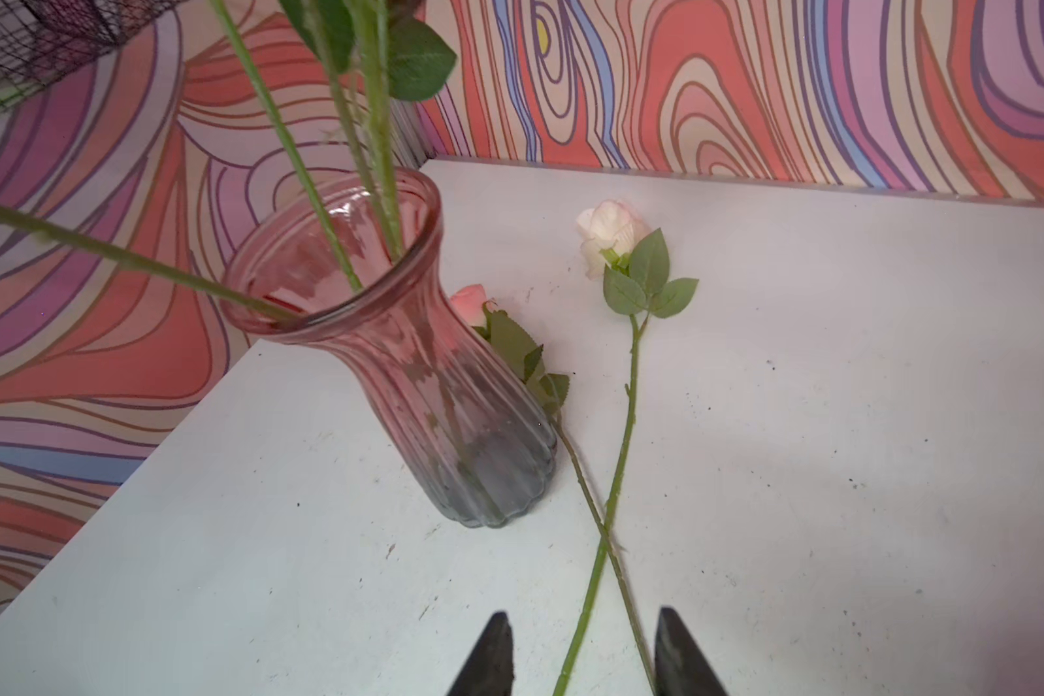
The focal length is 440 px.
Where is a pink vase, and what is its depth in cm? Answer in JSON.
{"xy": [467, 427], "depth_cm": 24.9}
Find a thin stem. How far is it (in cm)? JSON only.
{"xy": [607, 538], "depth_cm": 30.3}
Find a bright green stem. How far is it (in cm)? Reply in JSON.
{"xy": [332, 239], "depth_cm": 21.4}
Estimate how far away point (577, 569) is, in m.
0.301
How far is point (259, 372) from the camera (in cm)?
49.2
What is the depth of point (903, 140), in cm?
42.7
